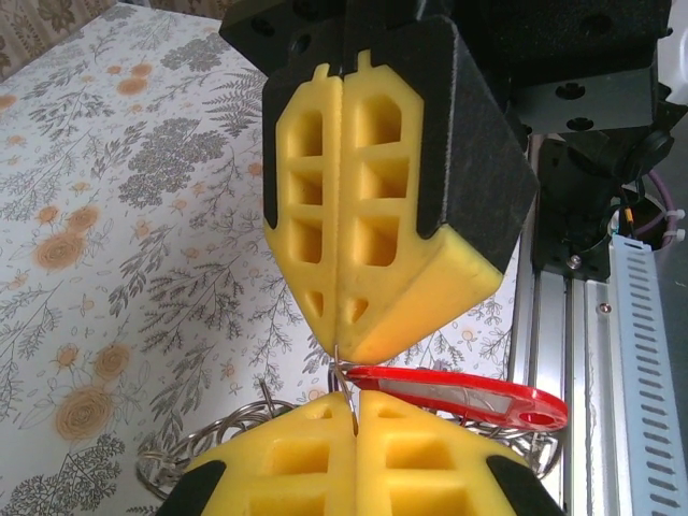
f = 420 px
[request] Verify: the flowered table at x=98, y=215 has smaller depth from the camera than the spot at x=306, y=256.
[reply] No
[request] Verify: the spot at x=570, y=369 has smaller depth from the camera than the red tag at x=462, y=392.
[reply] No
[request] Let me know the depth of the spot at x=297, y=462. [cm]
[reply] ~7 cm
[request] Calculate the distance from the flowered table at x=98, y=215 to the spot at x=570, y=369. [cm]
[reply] ~48 cm
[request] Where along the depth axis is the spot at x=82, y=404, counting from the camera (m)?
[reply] ~0.32 m
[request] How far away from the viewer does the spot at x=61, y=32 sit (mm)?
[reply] ~678 mm
